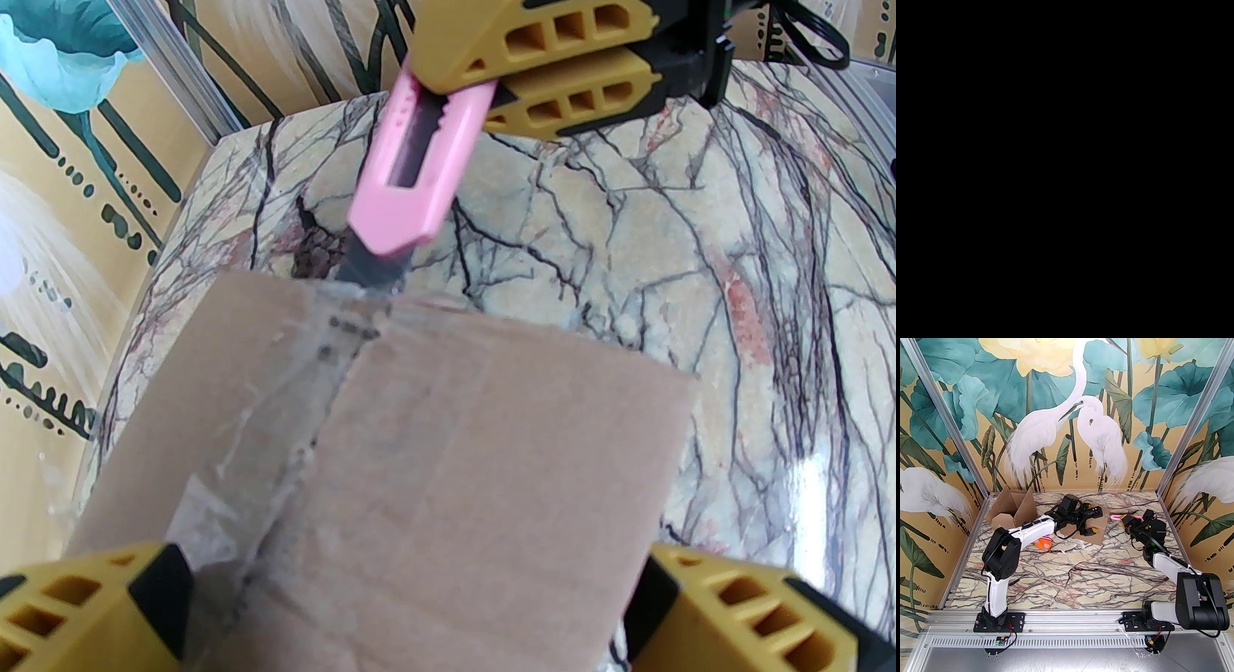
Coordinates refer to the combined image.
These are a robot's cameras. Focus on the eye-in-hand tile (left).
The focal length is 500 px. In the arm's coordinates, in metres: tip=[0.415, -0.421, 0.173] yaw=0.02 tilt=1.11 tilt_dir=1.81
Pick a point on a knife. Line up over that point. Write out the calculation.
Knife: at (409, 175)
Going straight down, the gripper lands at: (379, 563)
Offset right in the picture ≈ 0.016 m
Offset up in the picture ≈ 0.088 m
Picture right, in the arm's axes = (cos(yaw), sin(yaw)) = (cos(0.02), sin(0.02)) = (1.000, 0.020)
Picture up, in the arm's axes = (-sin(yaw), cos(yaw)) = (-0.020, 1.000)
Move = offset right · picture right + offset up · picture up = 0.016 · (1.000, 0.020) + 0.088 · (-0.020, 1.000) = (0.014, 0.088) m
New position = tip + move = (0.415, -0.421) + (0.014, 0.088) = (0.429, -0.333) m
Length of the move = √(0.014² + 0.088²) = 0.089 m
Lined up to begin with (within 0.02 m)? 0.089 ≥ 0.02, so no
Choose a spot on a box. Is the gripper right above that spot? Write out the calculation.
Box: at (457, 490)
Going straight down, the gripper lands at: (379, 563)
Offset right in the picture ≈ 0.019 m
Offset up in the picture ≈ 0.011 m
Picture right, in the arm's axes = (cos(yaw), sin(yaw)) = (cos(0.02), sin(0.02)) = (1.000, 0.020)
Picture up, in the arm's axes = (-sin(yaw), cos(yaw)) = (-0.020, 1.000)
Move = offset right · picture right + offset up · picture up = 0.019 · (1.000, 0.020) + 0.011 · (-0.020, 1.000) = (0.019, 0.011) m
New position = tip + move = (0.415, -0.421) + (0.019, 0.011) = (0.434, -0.410) m
Length of the move = √(0.019² + 0.011²) = 0.022 m
Lined up (within 0.02 m)? 0.022 ≥ 0.02, so no
